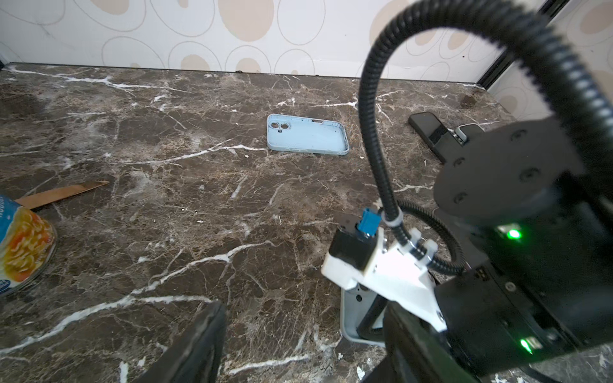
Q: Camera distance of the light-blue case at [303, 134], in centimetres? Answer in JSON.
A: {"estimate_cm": 39.6}
